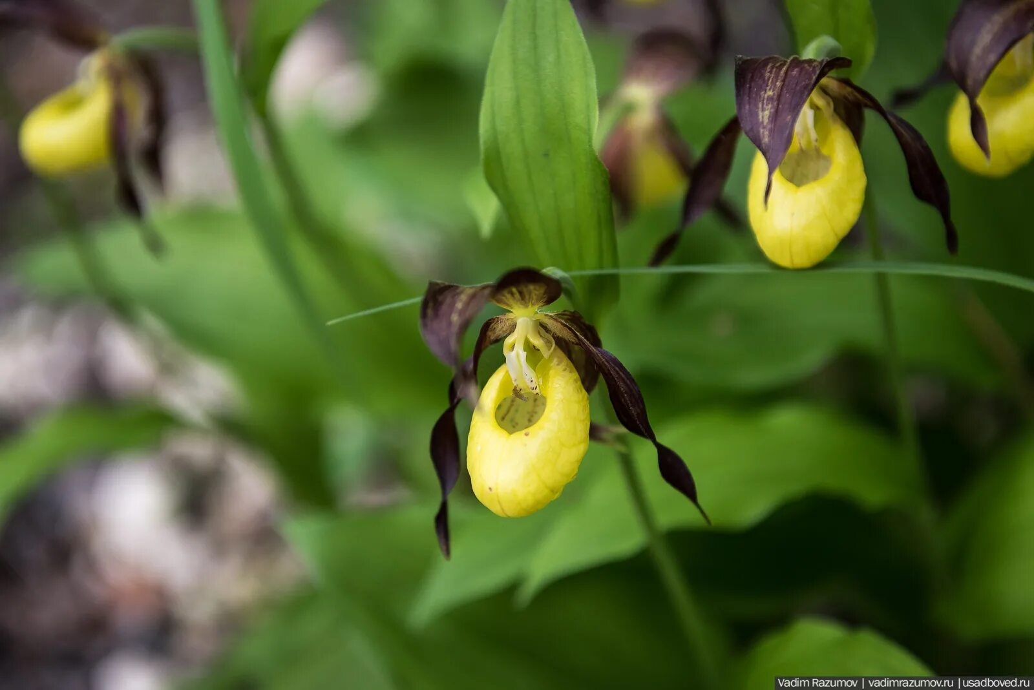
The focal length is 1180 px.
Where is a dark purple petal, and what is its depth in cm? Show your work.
Location: (448, 422)
Edge pixels: (442, 552), (487, 320)
Size in the image = sqrt((487 - 442)^2 + (552 - 320)^2) = 236 px
Actual size ≈ 4.6 cm
Depth = focal length * actual size / size in the image = 1180 * 4.6 / 236 = 23.0 cm
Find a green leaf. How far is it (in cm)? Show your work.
Location: (721, 474)
Edge pixels: (423, 586), (890, 441)
Size in the image = sqrt((890 - 423)^2 + (586 - 441)^2) = 489 px
Actual size ≈ 12.0 cm
Depth = focal length * actual size / size in the image = 1180 * 12.0 / 489 = 29.0 cm
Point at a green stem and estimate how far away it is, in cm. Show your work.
Location: (892, 345)
Edge pixels: (868, 196), (917, 475)
Size in the image = sqrt((917 - 868)^2 + (475 - 196)^2) = 283 px
Actual size ≈ 6.5 cm
Depth = focal length * actual size / size in the image = 1180 * 6.5 / 283 = 27.1 cm
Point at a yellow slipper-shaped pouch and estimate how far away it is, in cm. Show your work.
Location: (528, 438)
Edge pixels: (495, 512), (563, 355)
Size in the image = sqrt((563 - 495)^2 + (512 - 355)^2) = 171 px
Actual size ≈ 3.2 cm
Depth = focal length * actual size / size in the image = 1180 * 3.2 / 171 = 22.1 cm
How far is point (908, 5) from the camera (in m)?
0.306
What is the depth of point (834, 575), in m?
0.332
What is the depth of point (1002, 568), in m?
0.287
